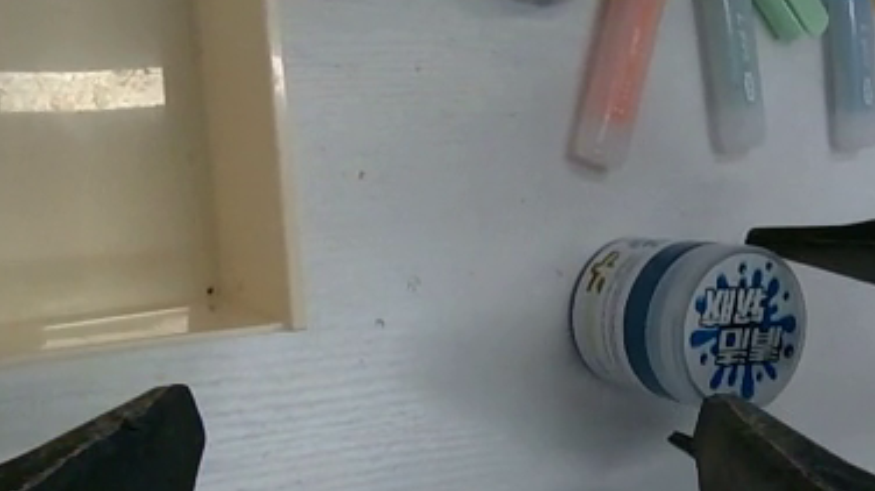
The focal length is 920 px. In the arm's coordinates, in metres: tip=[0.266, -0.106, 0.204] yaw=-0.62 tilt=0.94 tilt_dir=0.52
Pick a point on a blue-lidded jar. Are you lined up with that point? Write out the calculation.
Blue-lidded jar: pixel (683, 322)
Going straight down, the gripper lands at: (248, 348)
Offset right in the picture ≈ 0.155 m
Offset up in the picture ≈ 0.003 m
Picture right, in the arm's axes = (cos(yaw), sin(yaw)) = (cos(-0.62), sin(-0.62)) = (0.814, -0.581)
Picture up, in the arm's axes = (-sin(yaw), cos(yaw)) = (0.581, 0.814)
Move = offset right × picture right + offset up × picture up = 0.155 × (0.814, -0.581) + 0.003 × (0.581, 0.814) = (0.128, -0.088) m
New position = tip + move = (0.266, -0.106) + (0.128, -0.088) = (0.394, -0.194) m
Length of the move = √(0.128² + (-0.088)²) = 0.155 m
Lined up (within 0.02 m)? 0.155 ≥ 0.02, so no
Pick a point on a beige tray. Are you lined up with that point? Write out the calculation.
Beige tray: pixel (15, 66)
Going straight down, the gripper lands at: (248, 348)
Offset right in the picture ≈ -0.053 m
Offset up in the picture ≈ 0.083 m
Picture right, in the arm's axes = (cos(yaw), sin(yaw)) = (cos(-0.62), sin(-0.62)) = (0.814, -0.581)
Picture up, in the arm's axes = (-sin(yaw), cos(yaw)) = (0.581, 0.814)
Move = offset right × picture right + offset up × picture up = -0.053 × (0.814, -0.581) + 0.083 × (0.581, 0.814) = (0.005, 0.098) m
New position = tip + move = (0.266, -0.106) + (0.005, 0.098) = (0.271, -0.008) m
Length of the move = √(0.005² + 0.098²) = 0.098 m
Lined up (within 0.02 m)? 0.098 ≥ 0.02, so no
